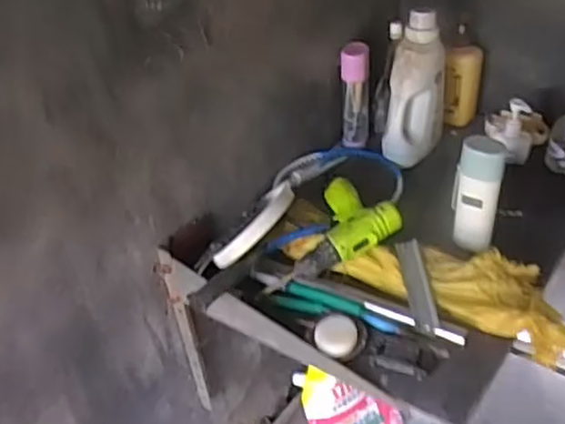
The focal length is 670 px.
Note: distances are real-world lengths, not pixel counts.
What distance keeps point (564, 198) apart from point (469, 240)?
281mm

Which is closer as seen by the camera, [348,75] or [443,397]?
[443,397]

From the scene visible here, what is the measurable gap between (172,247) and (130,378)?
221 mm

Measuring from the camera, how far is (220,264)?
0.998 metres

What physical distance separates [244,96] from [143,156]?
0.695ft

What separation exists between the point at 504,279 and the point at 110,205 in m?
0.564

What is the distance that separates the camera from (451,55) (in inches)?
50.55

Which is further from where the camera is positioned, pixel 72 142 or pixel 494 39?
pixel 494 39

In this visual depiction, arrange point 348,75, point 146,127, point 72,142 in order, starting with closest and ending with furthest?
point 72,142 → point 146,127 → point 348,75

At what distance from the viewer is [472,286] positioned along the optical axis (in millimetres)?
946

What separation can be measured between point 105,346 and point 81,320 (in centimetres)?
7.6

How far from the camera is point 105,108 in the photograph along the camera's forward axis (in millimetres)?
863

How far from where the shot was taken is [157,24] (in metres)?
0.882

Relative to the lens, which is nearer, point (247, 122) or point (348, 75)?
point (247, 122)

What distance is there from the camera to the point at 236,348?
50.99 inches

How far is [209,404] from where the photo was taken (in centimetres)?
126.0

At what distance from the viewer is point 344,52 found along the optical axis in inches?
47.93

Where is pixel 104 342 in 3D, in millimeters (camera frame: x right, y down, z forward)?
(-260, 191, 994)

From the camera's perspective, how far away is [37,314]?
877 millimetres

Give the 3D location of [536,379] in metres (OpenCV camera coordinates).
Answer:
(0.542, 0.359, 1.406)

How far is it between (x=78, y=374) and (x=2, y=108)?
0.411 meters

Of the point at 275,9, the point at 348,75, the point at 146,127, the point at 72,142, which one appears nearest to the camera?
the point at 72,142

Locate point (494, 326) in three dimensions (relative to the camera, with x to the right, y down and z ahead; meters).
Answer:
(0.291, 0.157, 0.906)
